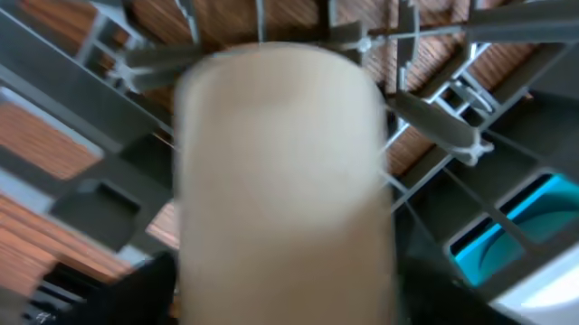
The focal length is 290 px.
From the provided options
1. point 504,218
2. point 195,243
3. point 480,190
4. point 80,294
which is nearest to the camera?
point 195,243

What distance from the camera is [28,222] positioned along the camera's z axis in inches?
9.12

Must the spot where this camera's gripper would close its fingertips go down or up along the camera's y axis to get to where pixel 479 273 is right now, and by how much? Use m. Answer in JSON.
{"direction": "down", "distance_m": 0.050}

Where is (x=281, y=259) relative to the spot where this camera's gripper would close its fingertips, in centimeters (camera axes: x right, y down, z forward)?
(-0.1, -1.0, -2.2)

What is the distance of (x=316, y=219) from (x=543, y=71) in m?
0.17

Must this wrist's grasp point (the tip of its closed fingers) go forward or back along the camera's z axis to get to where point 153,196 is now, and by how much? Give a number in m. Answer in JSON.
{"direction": "forward", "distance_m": 0.039}

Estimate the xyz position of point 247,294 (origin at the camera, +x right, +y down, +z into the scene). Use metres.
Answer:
(-0.011, 0.032, 0.072)

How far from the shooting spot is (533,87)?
0.16 meters

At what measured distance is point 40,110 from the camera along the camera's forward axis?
12.5cm

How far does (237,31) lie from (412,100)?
0.335 ft

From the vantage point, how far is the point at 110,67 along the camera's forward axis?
0.17 meters

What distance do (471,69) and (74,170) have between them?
0.27 metres

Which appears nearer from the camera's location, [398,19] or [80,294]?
[398,19]

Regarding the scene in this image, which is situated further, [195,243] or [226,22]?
[226,22]

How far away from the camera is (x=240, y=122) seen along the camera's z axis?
0.263 feet

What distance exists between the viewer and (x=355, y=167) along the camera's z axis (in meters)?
0.08

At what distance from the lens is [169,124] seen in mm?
176

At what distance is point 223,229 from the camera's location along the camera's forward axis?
7.6 cm

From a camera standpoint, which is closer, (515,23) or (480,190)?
(515,23)

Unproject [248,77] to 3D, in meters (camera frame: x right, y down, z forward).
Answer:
(-0.012, -0.024, 0.082)

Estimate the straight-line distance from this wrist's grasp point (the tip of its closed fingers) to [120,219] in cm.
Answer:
7.0

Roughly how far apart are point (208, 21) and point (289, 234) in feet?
0.46

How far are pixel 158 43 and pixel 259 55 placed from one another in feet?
0.36

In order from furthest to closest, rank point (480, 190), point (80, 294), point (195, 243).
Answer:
point (80, 294)
point (480, 190)
point (195, 243)

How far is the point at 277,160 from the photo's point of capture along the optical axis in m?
0.08

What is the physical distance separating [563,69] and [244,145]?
7.04 inches

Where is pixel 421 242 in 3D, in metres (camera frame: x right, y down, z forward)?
(0.076, 0.046, 0.171)
